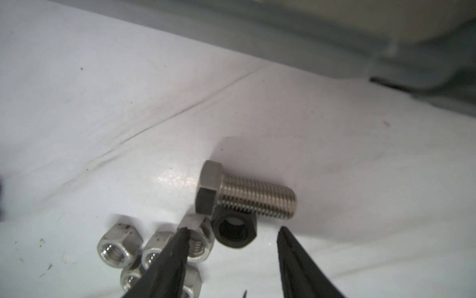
The silver bolt at column 245, row 195 - up or down from the tool axis in the wrist image? Reply in plain English.
Shift up, then it points at the silver bolt at column 245, row 195.
What is the depth gap between the gripper fingertips and the silver nut at column 119, row 244, along the approach direction only? Reply in plain English.
The silver nut at column 119, row 244: 0.006 m.
Which way is the silver nut at column 119, row 244 from the gripper, left or right? Reply in plain English.
The silver nut at column 119, row 244? left.
